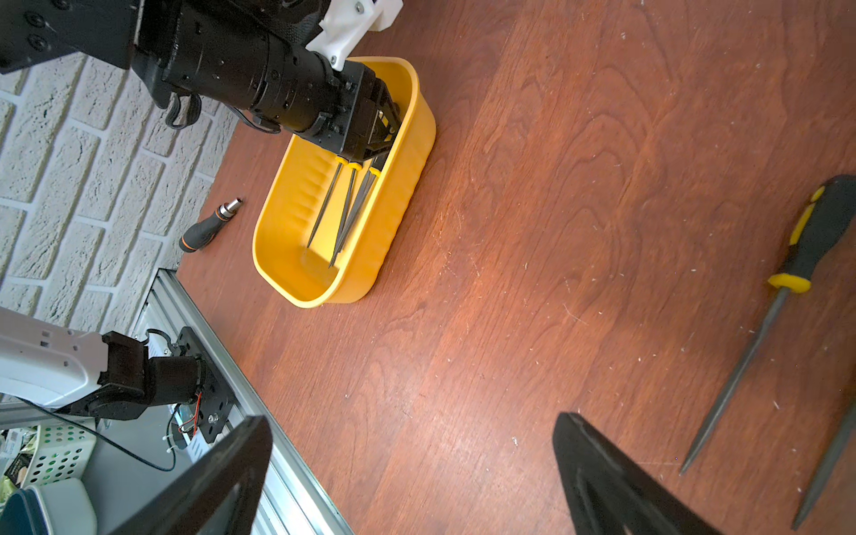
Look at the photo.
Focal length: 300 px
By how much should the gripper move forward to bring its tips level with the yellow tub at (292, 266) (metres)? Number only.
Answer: 0.267
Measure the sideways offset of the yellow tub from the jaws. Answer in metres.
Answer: 0.153 to the left
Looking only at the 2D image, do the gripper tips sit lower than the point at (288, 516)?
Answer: no
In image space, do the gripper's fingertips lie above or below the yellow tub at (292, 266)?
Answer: below
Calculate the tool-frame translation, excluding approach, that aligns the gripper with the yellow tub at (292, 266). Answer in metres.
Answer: 0.153 to the left / 0.081 down
